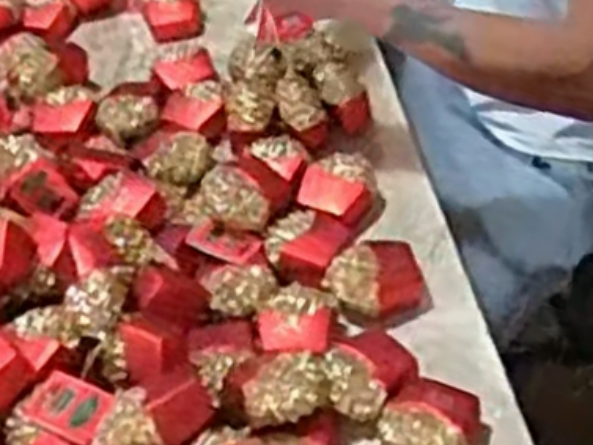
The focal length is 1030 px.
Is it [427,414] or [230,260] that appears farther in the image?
[230,260]

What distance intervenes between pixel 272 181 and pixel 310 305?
0.139m

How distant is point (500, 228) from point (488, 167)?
0.070 m

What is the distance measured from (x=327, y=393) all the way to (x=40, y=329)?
0.839 ft

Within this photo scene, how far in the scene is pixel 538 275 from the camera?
1149 mm

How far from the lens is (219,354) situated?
879 millimetres

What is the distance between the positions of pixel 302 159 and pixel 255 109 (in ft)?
0.277

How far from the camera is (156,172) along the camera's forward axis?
3.528 ft

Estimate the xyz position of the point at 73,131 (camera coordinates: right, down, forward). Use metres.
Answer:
(-0.247, -0.103, 1.170)

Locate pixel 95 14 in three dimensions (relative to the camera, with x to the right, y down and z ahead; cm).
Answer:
(-25.4, -26.4, 131.9)

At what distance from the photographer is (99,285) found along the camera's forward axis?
0.852 m

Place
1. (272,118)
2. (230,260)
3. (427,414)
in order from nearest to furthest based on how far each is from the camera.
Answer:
(427,414)
(230,260)
(272,118)

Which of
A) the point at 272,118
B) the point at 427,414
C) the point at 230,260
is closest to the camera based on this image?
the point at 427,414

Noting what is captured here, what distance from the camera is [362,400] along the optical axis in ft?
2.700

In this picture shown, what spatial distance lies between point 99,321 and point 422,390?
0.879ft

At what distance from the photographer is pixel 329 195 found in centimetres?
102.6

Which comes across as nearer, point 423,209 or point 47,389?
point 47,389

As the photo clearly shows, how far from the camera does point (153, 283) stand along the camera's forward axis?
90.7 centimetres

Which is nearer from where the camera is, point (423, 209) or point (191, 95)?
point (423, 209)

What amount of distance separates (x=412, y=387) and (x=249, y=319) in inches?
6.50

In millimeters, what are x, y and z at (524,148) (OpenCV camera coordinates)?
(248, -80, 1096)

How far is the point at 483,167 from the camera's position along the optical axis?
113.2 centimetres

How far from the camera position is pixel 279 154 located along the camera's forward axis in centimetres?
107.5
